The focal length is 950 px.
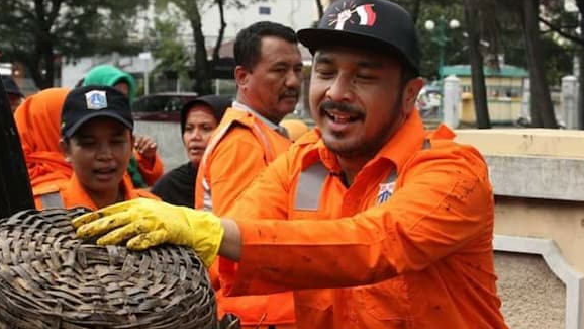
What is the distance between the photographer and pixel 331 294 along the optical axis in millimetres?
2417

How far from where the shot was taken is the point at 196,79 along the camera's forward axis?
30.2 metres

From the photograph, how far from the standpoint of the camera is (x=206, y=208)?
3797 millimetres

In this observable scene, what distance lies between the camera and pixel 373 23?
235 cm

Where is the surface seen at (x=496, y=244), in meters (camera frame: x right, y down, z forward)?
(0.85, 0.33, 3.94)

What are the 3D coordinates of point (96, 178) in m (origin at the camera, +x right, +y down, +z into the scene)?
(-0.74, 0.05, 3.60)

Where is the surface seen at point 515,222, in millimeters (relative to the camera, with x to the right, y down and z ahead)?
(936, 241, 3972)

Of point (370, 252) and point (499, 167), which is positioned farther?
point (499, 167)

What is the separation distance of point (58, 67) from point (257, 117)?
1427 inches

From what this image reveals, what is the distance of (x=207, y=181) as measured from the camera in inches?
146

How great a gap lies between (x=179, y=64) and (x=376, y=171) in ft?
123

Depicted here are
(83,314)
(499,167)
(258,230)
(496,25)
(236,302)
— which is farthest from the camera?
(496,25)

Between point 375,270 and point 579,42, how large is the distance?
1275cm

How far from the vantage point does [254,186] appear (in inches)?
107

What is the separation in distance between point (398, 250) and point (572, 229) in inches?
75.7

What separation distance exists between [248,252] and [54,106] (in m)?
2.35

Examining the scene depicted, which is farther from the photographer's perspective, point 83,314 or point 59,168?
point 59,168

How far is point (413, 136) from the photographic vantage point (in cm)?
243

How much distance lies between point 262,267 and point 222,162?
151 cm

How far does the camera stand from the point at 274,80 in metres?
4.01

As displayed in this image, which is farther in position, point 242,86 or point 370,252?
point 242,86

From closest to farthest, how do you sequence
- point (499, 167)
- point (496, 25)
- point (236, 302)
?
point (236, 302), point (499, 167), point (496, 25)

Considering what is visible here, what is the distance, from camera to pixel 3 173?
251cm
